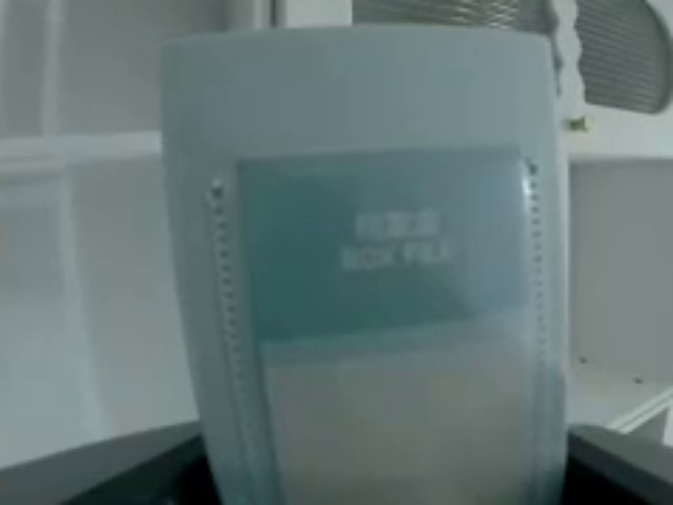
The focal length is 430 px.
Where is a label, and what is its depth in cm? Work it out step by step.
Position in the image: (390, 242)
Edges: (248, 254), (523, 234)
Size in the image = sqrt((523 - 248)**2 + (254 - 234)**2) = 276 px
Actual size ~ 5.2 cm
Depth = focal length * actual size / size in the image = 430 * 5.2 / 276 = 8.1 cm
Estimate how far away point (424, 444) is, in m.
0.079
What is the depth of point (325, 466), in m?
0.077
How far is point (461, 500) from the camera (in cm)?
8.0
